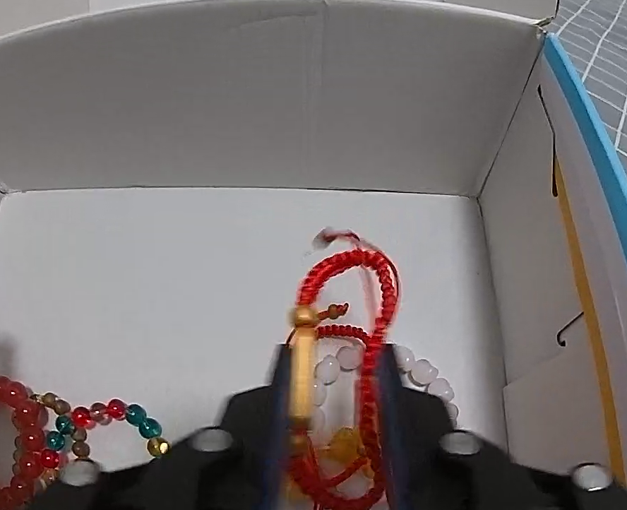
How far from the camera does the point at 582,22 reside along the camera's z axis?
425mm

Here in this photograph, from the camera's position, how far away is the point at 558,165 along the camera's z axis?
0.141m

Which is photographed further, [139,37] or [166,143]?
[166,143]

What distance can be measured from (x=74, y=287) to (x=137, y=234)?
0.048m

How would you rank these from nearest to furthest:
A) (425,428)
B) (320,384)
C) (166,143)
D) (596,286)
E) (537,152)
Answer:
(425,428) < (596,286) < (537,152) < (320,384) < (166,143)

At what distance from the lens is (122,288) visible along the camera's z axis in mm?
219

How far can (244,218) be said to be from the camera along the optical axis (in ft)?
0.783

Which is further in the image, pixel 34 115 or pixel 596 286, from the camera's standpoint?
pixel 34 115

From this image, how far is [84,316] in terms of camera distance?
0.694 ft

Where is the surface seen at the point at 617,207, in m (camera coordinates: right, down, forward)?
(0.089, -0.014, 0.104)

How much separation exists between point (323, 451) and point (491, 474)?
11.4 centimetres

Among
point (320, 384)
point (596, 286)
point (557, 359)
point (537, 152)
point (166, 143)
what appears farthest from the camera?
point (166, 143)

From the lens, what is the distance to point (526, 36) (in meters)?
0.149

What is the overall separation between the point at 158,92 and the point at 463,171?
164mm

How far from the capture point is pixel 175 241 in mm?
233

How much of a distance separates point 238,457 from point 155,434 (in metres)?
0.124

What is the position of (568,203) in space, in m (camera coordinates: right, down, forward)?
(0.090, -0.018, 0.134)

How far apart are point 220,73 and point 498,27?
122mm

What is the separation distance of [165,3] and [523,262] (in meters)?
0.190

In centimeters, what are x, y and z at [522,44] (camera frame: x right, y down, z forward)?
(8.7, -8.9, 15.2)

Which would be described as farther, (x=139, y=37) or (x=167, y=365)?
(x=167, y=365)

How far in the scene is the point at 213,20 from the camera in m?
0.157

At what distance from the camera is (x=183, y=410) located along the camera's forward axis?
18.8cm
